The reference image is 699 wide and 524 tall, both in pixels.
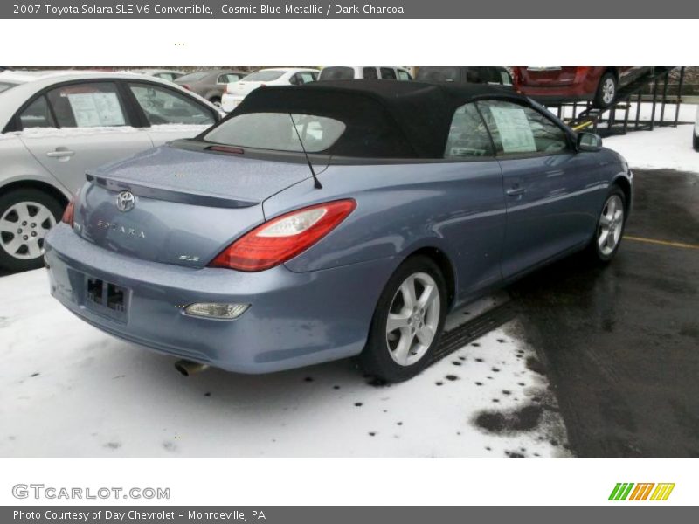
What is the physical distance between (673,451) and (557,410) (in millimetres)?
519

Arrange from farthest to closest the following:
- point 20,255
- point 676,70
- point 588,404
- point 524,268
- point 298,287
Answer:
point 676,70, point 20,255, point 524,268, point 588,404, point 298,287

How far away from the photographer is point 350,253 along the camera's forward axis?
2873 millimetres

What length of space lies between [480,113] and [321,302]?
1.79 meters

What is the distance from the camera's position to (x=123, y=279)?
9.24 feet

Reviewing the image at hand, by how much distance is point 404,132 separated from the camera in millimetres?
3400

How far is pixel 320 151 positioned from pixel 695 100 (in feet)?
75.7

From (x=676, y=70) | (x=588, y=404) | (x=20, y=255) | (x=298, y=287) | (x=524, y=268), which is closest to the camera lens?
(x=298, y=287)

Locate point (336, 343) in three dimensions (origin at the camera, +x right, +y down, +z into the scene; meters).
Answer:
(-0.06, 0.36, 2.93)

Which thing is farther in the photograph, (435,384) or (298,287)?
(435,384)

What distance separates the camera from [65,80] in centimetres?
541

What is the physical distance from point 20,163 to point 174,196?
284 cm

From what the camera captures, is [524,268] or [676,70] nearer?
[524,268]

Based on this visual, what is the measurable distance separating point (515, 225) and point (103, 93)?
3.73m

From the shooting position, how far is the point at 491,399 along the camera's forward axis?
3.25 m

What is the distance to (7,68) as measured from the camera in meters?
9.06

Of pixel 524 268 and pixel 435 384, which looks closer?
pixel 435 384

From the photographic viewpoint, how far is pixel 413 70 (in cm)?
2330

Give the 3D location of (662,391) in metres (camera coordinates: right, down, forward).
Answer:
(1.59, 0.66, 3.34)

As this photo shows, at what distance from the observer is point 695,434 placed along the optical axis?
2945 mm

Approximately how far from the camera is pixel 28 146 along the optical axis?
510 cm

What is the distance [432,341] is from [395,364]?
330 mm

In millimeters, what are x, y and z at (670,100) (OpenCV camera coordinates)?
(10032, -5037, 20594)
